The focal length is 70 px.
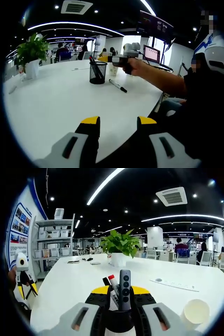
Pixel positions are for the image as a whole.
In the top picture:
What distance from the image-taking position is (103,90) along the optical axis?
304 millimetres

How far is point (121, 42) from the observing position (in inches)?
205.33

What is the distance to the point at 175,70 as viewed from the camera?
316.1cm

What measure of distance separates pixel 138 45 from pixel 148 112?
279 millimetres

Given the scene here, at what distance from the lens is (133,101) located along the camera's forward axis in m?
0.265

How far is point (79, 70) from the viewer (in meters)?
0.526

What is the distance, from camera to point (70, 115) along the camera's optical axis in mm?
157

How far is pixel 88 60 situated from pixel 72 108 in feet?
3.337

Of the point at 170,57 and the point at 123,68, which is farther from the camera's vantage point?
the point at 170,57

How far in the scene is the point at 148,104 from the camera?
0.832ft

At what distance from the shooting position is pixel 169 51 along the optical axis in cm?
318.7

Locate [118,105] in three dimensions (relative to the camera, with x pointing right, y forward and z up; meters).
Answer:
(0.005, 0.232, -0.066)

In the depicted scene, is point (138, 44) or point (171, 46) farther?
point (171, 46)

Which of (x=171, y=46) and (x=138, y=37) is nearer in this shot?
(x=171, y=46)

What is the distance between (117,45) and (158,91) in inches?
238.92

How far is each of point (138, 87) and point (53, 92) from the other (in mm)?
413

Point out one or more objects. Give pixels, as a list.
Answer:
- mesh pen holder [97, 73]

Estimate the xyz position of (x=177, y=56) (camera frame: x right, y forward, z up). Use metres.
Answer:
(3.442, 2.904, 1.642)
